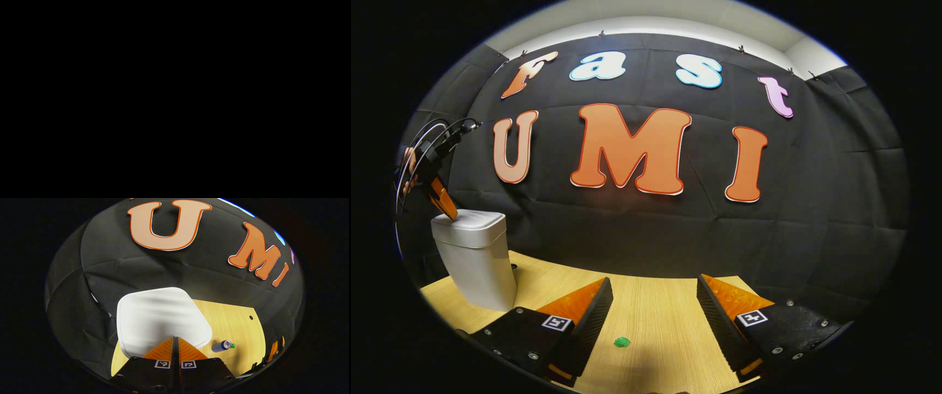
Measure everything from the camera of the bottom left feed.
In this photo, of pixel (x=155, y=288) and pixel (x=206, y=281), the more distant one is pixel (x=155, y=288).
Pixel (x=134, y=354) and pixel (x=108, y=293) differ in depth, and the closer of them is pixel (x=134, y=354).
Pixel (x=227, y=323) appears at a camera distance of 55.4 cm.
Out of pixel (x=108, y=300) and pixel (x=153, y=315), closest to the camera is pixel (x=153, y=315).
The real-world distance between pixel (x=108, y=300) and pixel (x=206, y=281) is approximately 70.6 cm.
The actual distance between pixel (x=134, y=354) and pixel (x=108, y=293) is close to 57.7 cm.
